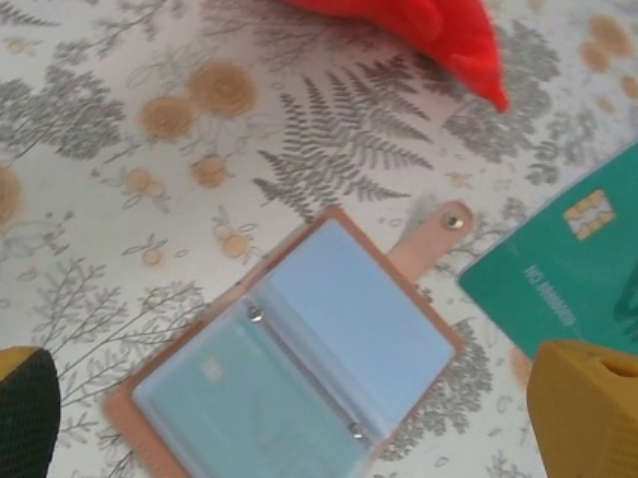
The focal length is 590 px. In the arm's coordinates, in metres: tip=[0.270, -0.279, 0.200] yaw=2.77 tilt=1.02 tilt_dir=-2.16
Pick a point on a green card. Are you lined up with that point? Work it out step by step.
Green card: pixel (586, 259)
Where the gripper would land if it went straight down: (151, 457)
Offset right in the picture ≈ 0.064 m
Offset up in the picture ≈ 0.025 m
Picture right, in the arm's axes = (cos(yaw), sin(yaw)) = (cos(2.77), sin(2.77)) = (-0.932, 0.363)
Picture up, in the arm's axes = (-sin(yaw), cos(yaw)) = (-0.363, -0.932)
Move = offset right × picture right + offset up × picture up = 0.064 × (-0.932, 0.363) + 0.025 × (-0.363, -0.932) = (-0.069, 0.000) m
Goal = tip + move = (0.270, -0.279) + (-0.069, 0.000) = (0.201, -0.279) m
Distance to move = √((-0.069)² + 0.000²) = 0.069 m
Lined up (within 0.02 m)? 0.069 ≥ 0.02, so no
